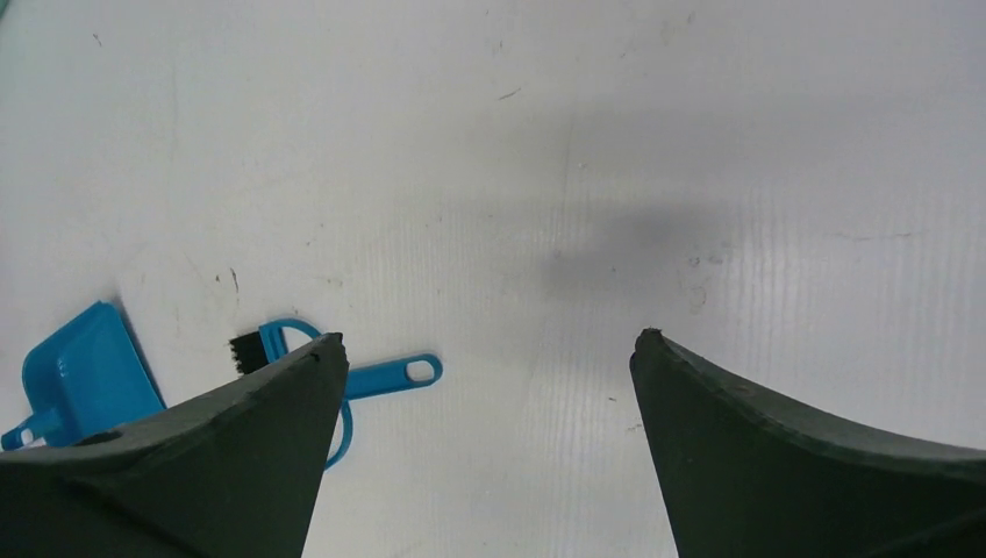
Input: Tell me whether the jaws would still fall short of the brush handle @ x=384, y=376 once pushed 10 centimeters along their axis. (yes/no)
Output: No.
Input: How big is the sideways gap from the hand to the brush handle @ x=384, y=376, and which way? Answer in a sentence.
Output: The lateral shift required before the jaws line up with the brush handle @ x=384, y=376 is 6.6 centimeters to the left.
